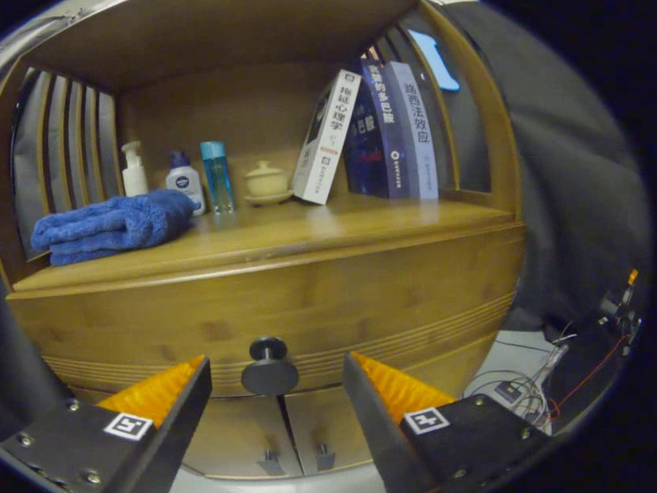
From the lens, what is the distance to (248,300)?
0.532 feet

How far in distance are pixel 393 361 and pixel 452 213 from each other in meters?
0.17

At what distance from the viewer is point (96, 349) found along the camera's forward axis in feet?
0.45

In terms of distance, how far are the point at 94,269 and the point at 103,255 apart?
0.04m

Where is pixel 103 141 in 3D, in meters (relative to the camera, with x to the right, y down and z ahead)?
(-0.398, -0.242, 0.309)

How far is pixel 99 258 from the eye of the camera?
18.3 cm

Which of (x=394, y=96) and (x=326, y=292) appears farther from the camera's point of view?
(x=394, y=96)

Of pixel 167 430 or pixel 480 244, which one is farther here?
pixel 480 244

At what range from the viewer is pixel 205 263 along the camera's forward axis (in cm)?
16.1

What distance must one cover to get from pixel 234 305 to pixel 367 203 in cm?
23.7

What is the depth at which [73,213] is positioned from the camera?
170 millimetres

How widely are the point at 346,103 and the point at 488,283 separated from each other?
1.051 ft

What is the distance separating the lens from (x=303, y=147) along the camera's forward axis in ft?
1.52

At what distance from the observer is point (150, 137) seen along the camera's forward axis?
396mm

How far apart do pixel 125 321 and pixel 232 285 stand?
9.4 centimetres

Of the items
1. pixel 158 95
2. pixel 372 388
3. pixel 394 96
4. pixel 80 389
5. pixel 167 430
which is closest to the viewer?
pixel 167 430

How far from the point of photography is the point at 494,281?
223 mm

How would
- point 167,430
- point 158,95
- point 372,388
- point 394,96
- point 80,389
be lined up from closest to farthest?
point 167,430 → point 372,388 → point 80,389 → point 394,96 → point 158,95

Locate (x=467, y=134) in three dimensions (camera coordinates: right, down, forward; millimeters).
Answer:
(187, -165, 272)

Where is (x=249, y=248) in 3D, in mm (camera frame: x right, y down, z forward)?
(-53, 2, 170)

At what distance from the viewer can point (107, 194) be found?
1.087 ft

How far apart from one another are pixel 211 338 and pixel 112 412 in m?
0.11

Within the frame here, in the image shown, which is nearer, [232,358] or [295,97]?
[232,358]
